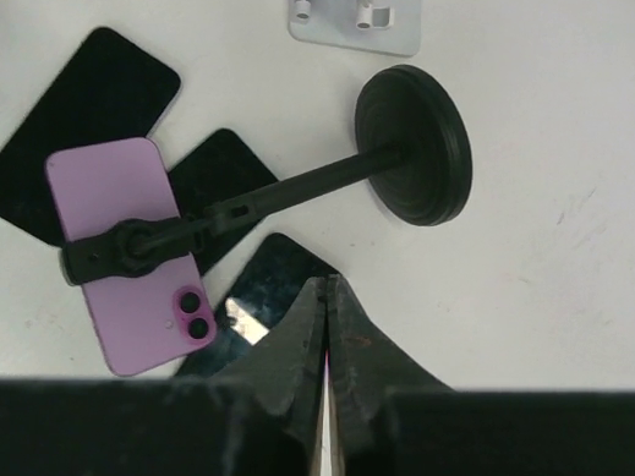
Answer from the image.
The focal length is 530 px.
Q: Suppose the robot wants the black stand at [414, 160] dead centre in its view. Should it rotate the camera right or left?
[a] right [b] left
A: a
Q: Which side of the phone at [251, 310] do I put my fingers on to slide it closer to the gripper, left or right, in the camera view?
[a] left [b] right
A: a
